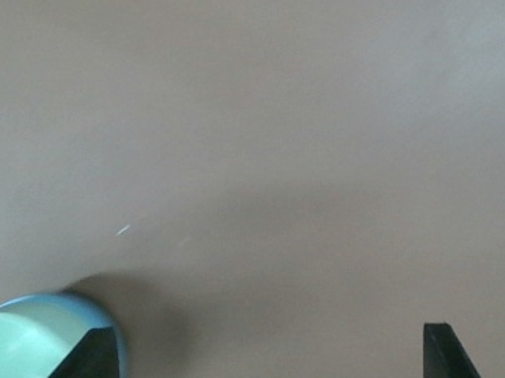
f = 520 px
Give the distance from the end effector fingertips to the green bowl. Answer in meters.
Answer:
Approximately 0.382 metres.
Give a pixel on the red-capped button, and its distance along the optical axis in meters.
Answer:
Not found.
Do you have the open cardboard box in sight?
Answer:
No.
